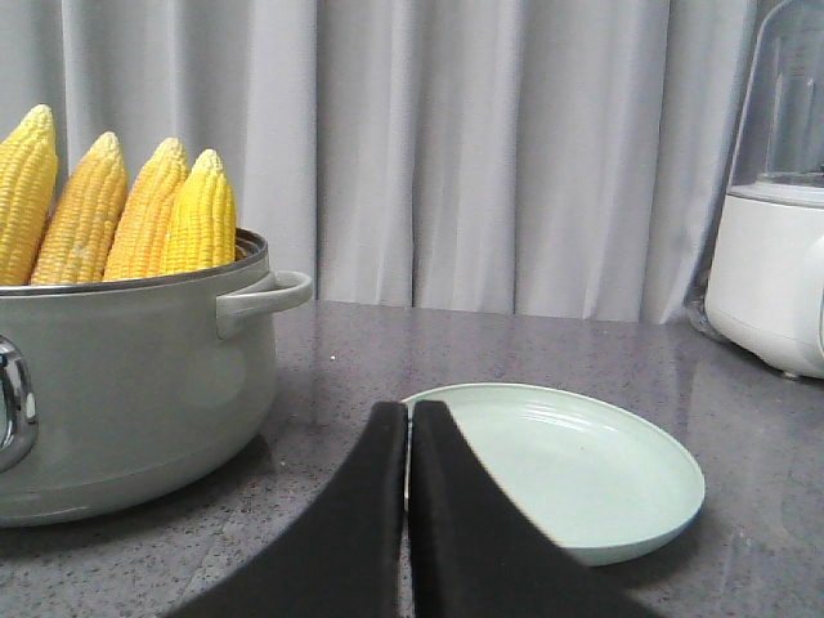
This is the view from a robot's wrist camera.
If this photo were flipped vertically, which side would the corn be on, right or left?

left

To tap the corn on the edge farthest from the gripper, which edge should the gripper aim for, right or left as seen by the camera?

left

